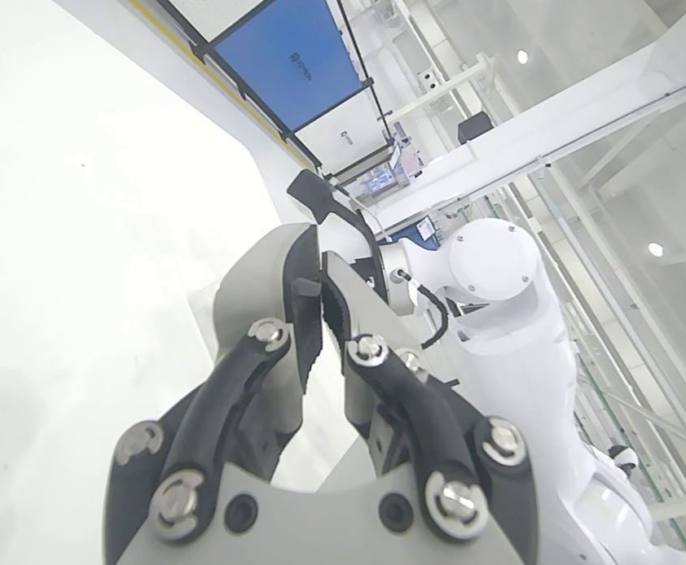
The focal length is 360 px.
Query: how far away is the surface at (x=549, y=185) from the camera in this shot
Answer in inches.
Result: About 166.5 inches.
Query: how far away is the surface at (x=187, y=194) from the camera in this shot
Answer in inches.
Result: About 16.4 inches.
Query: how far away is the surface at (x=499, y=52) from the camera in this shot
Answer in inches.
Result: About 153.3 inches.
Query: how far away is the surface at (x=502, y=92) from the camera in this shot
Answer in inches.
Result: About 158.1 inches.
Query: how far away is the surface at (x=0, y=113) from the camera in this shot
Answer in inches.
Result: About 8.5 inches.
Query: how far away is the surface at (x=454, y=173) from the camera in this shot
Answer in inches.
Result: About 121.8 inches.
